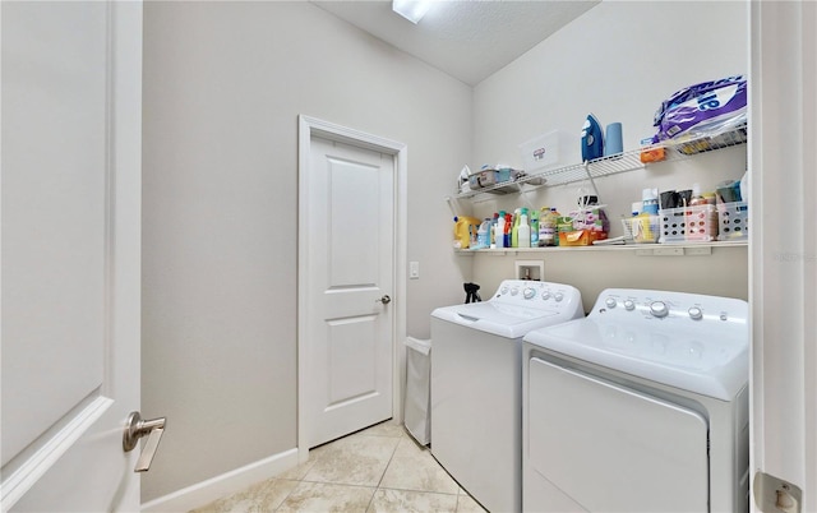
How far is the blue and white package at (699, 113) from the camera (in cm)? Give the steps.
Edges: (655, 119), (747, 96)
Real size parallel to the image plane ≈ 37.6 cm
Size in the image = √((747 − 655)² + (119 − 96)²) = 95 px
Focal length ≈ 290 px
Distance = focal length × real size / size in the image = 290 × 37.6 / 95 = 114.8 cm
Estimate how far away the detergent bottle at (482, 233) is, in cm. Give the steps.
Edges: (486, 218), (484, 248)
Real size parallel to the image plane ≈ 23.2 cm
Size in the image = √((486 − 484)² + (248 − 218)²) = 30 px
Distance = focal length × real size / size in the image = 290 × 23.2 / 30 = 224.3 cm
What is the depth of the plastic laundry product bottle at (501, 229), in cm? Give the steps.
Edges: (501, 210), (499, 248)
Real size parallel to the image plane ≈ 26.7 cm
Size in the image = √((501 − 499)² + (248 − 210)²) = 38 px
Distance = focal length × real size / size in the image = 290 × 26.7 / 38 = 203.8 cm
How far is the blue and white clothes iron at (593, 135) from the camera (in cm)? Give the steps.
Edges: (591, 114), (591, 160)
Real size parallel to the image plane ≈ 25.0 cm
Size in the image = 160 − 114 = 46 px
Distance = focal length × real size / size in the image = 290 × 25.0 / 46 = 157.6 cm
